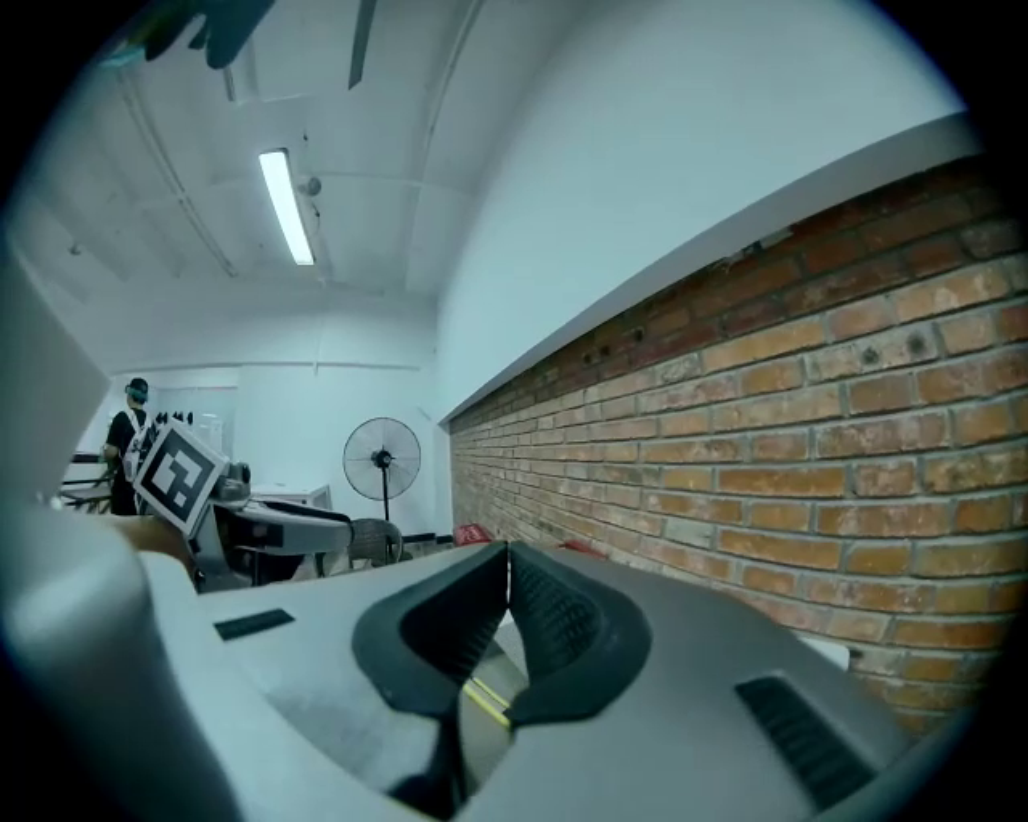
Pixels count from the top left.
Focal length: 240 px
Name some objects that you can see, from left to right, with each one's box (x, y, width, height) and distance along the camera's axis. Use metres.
black pedestal fan: [344, 417, 77, 103]; 2.065 m
gray chair: [347, 519, 56, 49]; 1.259 m
red object: [455, 523, 38, 24]; 1.473 m

